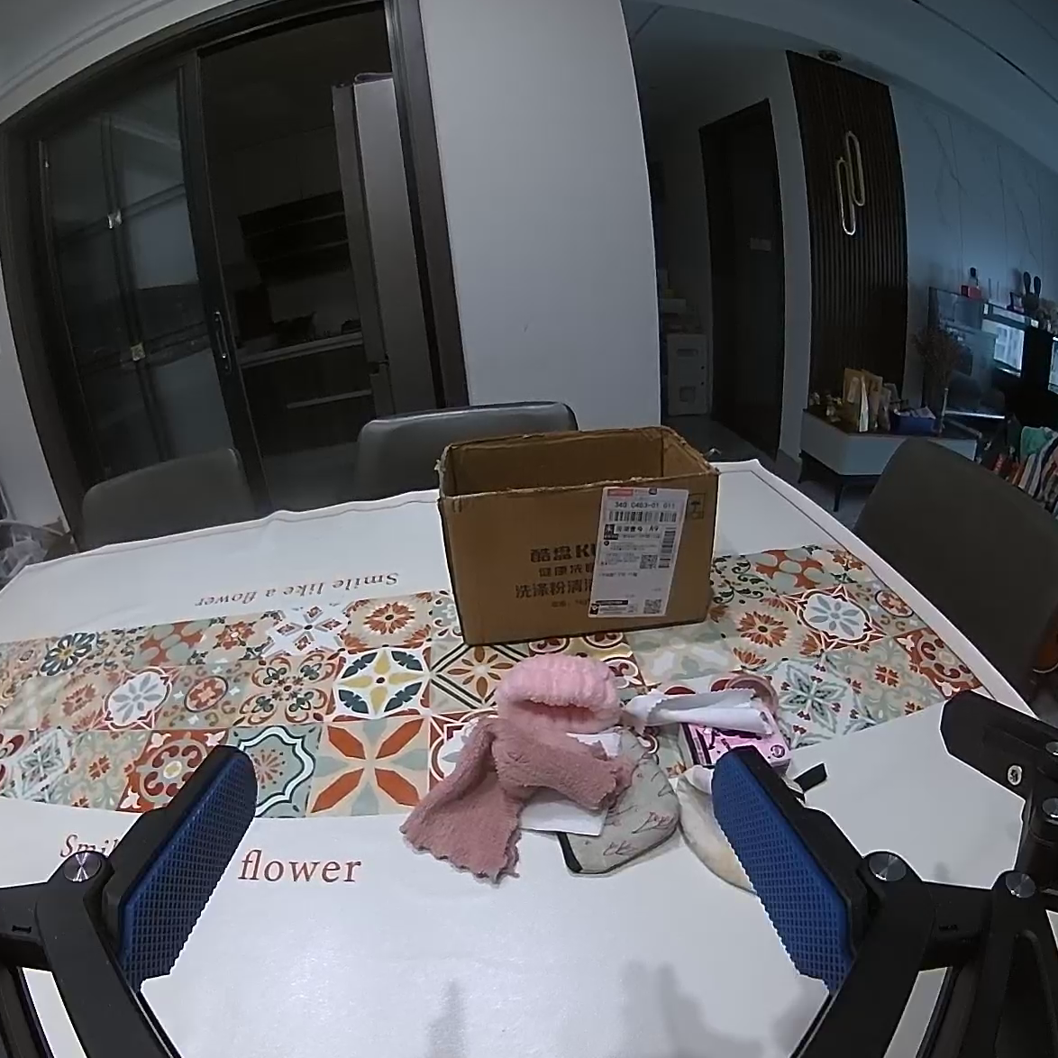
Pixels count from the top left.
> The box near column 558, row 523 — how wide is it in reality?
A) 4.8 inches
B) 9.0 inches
B) 9.0 inches
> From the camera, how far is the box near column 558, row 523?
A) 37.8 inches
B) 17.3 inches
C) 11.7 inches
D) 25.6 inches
B) 17.3 inches
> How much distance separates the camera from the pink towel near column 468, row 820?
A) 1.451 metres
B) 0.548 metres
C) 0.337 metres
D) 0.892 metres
C) 0.337 metres
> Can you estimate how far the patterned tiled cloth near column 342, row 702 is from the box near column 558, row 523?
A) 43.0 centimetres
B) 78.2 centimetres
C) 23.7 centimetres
C) 23.7 centimetres
